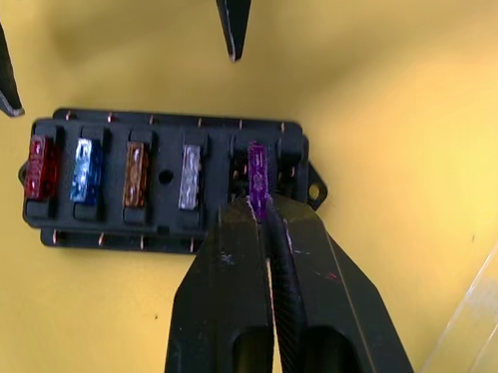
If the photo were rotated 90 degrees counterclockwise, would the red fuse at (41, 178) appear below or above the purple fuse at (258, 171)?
Below.
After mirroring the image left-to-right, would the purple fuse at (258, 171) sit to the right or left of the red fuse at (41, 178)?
Left.
